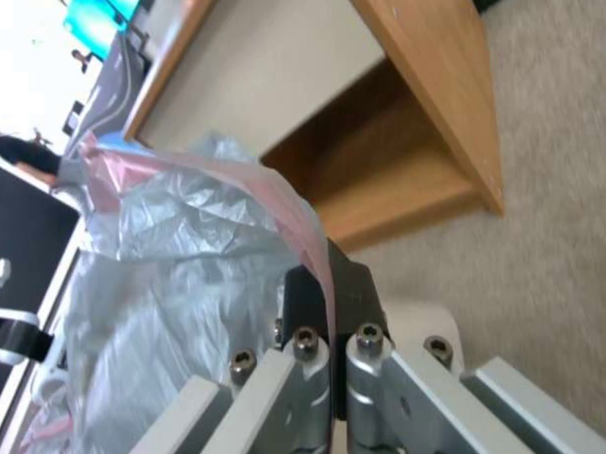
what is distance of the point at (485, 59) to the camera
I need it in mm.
573
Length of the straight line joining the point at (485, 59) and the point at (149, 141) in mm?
588
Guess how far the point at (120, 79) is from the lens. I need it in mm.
4730
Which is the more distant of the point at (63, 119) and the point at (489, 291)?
point at (63, 119)
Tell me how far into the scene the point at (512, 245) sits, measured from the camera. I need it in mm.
451
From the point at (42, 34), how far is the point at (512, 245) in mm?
6099
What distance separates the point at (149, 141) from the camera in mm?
509
